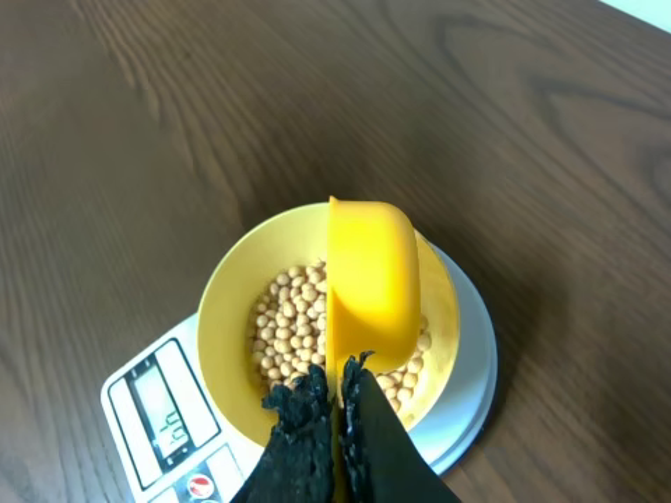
> Estimate the camera's range to pixel (90, 122). In cm, please.
41.9 cm.
> how far is pixel (571, 386) from pixel (80, 120) in real life
In cm, please.
45.5 cm.
> Which has the larger depth value, pixel (80, 120) or pixel (600, 133)?
Pixel (80, 120).
> I'd like to know which is nearer the camera: pixel (571, 386) or pixel (389, 112).
Pixel (571, 386).
> Which is farther from the spot the photo was taken from, pixel (601, 326) or pixel (579, 132)?
Pixel (579, 132).
> how far is pixel (579, 132) from pixel (389, 112) in real life
In cm, please.
13.8 cm.
> How far do you reckon pixel (90, 122) is from pixel (600, 133)? In cm, please.
43.0 cm.
